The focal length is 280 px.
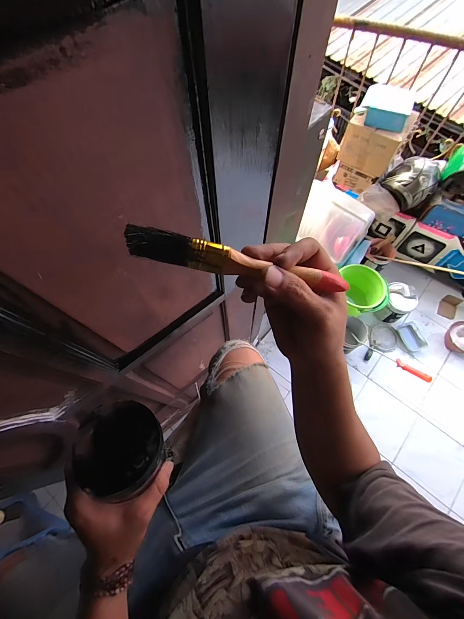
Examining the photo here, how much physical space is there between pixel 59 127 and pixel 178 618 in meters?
0.46

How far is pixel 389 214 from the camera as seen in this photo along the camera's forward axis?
5.231 ft

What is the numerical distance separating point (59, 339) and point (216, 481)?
325 millimetres

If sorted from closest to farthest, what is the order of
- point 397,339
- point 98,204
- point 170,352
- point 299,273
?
point 299,273
point 98,204
point 170,352
point 397,339

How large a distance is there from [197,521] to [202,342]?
45.2 centimetres

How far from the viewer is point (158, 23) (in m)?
0.20

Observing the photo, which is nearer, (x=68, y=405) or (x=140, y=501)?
(x=140, y=501)

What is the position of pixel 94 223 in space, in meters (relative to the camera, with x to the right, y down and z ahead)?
(-0.138, -0.086, 0.282)

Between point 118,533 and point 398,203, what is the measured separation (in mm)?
1844

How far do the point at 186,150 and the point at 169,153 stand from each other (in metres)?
0.02

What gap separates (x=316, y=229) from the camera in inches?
62.07

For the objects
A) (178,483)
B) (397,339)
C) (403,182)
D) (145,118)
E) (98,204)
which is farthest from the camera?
(397,339)

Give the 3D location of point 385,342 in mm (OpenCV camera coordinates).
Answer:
(907, 197, 1663)

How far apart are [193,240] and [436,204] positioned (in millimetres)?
1815

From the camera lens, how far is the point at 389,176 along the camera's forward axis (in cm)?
157.4

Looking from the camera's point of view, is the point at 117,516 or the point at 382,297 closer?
the point at 117,516

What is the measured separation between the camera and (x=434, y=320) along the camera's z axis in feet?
5.59

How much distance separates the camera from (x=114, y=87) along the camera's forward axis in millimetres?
212

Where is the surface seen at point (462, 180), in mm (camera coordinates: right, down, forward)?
(1168, -656, 1426)

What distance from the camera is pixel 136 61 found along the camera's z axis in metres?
0.21

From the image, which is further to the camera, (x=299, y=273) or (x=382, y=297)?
(x=382, y=297)

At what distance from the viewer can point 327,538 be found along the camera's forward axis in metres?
0.39

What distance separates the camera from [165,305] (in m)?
0.50
